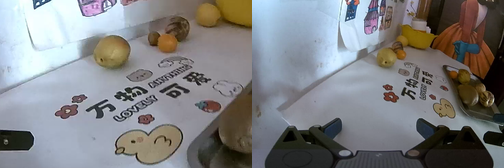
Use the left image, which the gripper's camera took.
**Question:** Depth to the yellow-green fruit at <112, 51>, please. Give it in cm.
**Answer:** ~37.8 cm

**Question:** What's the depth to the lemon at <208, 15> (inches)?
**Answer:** ~21.1 in

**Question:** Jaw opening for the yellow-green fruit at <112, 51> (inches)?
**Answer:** ~2.2 in

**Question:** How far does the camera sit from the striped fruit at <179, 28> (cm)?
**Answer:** ~46.9 cm

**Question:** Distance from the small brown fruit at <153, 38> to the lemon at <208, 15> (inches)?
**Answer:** ~6.3 in

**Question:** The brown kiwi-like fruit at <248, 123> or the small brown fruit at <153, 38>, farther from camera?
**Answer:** the small brown fruit

